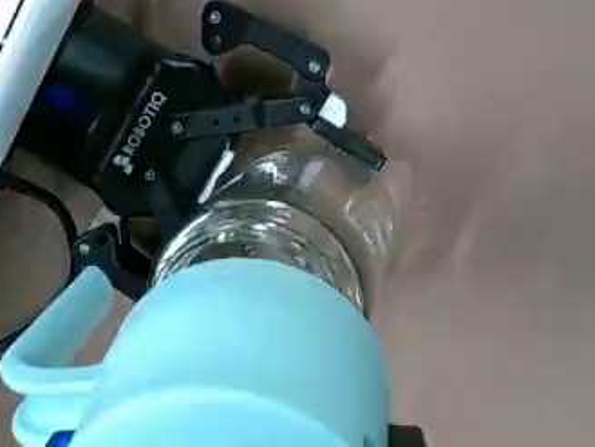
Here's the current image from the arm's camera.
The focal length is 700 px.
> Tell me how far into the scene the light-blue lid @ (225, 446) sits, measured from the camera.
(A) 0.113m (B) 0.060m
A
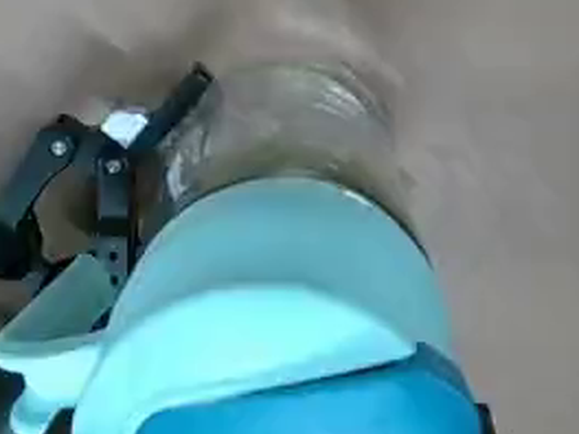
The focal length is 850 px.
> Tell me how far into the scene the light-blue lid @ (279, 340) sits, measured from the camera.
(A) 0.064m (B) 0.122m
B
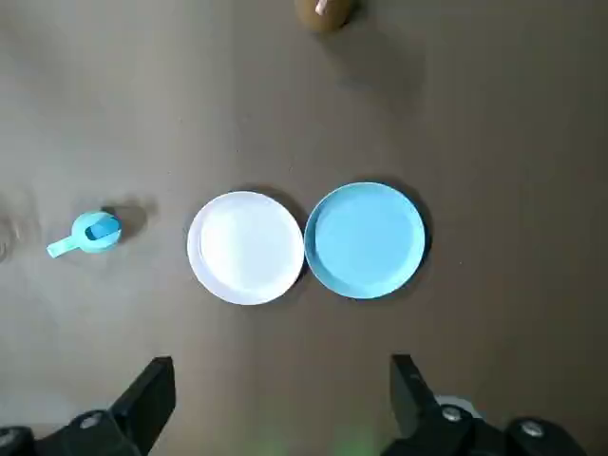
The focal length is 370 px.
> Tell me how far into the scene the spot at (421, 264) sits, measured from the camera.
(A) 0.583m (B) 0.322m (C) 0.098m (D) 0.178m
A
